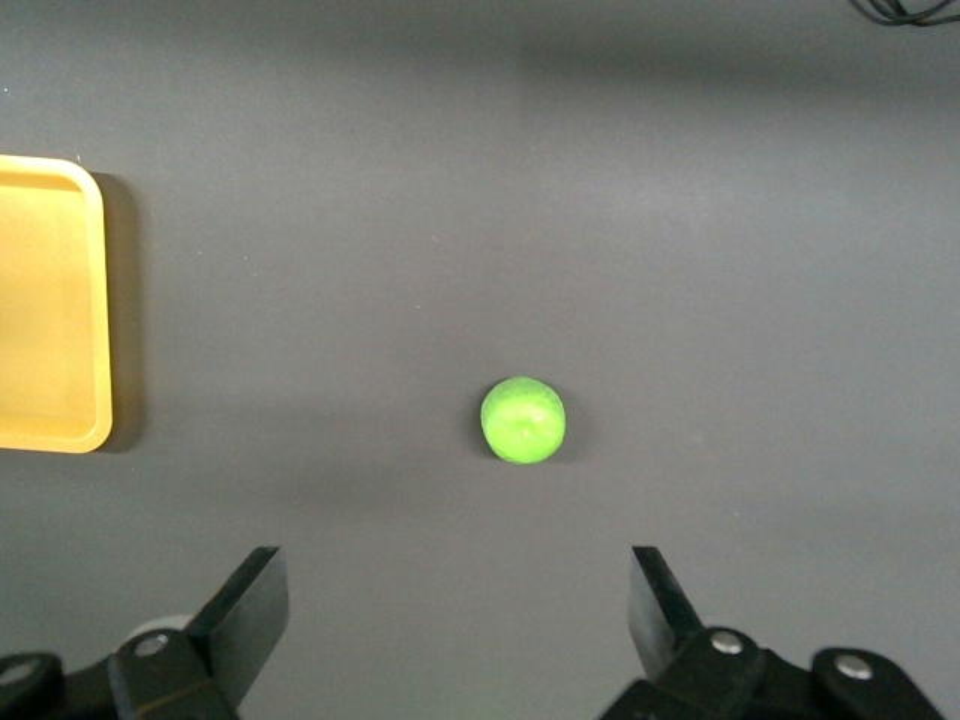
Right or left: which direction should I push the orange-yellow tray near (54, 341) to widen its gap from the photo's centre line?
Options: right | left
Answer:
left
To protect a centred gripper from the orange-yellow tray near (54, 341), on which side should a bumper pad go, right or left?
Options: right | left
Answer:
left
